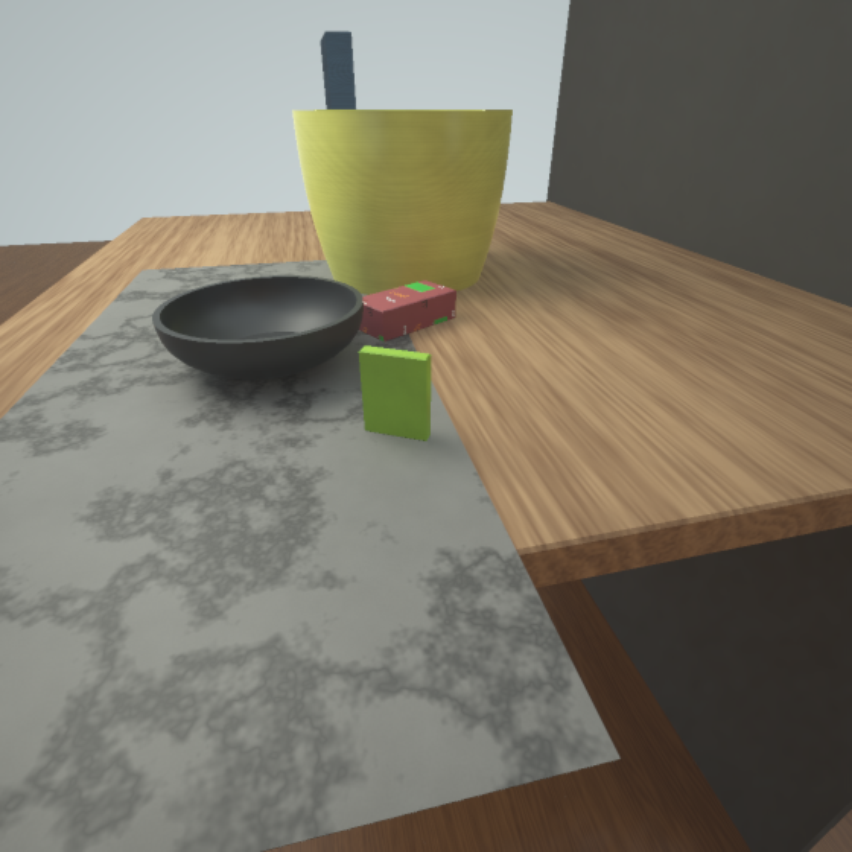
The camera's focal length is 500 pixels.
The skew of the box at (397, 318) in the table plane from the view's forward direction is 48°.
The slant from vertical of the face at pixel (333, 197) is 6°.
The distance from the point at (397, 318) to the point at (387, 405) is 15.8 cm.
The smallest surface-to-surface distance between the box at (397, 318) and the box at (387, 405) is 13.4 cm.
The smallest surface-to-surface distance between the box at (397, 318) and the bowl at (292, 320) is 1.4 cm.
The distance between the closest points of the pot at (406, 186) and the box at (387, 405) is 24.0 cm.
